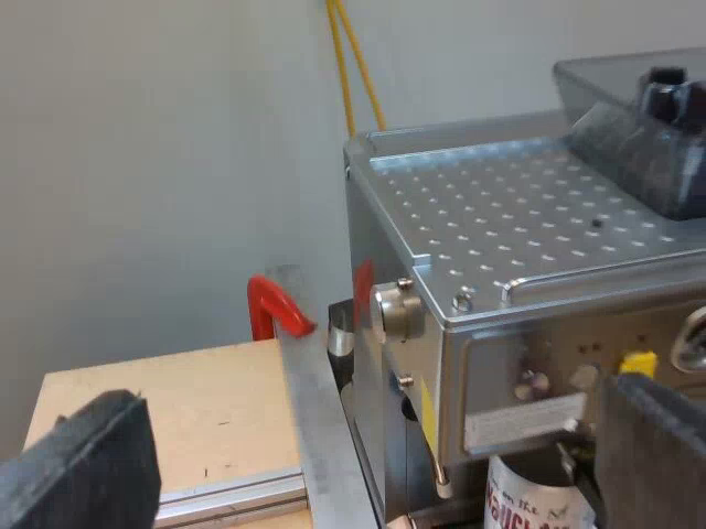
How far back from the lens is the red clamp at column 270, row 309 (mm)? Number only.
796
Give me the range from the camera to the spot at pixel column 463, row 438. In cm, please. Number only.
36.0
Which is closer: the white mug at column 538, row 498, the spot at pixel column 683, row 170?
spot at pixel column 683, row 170
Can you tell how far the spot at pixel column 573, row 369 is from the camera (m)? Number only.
0.356
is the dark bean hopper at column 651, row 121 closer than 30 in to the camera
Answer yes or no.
Yes.
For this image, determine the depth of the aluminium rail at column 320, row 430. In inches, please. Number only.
25.3
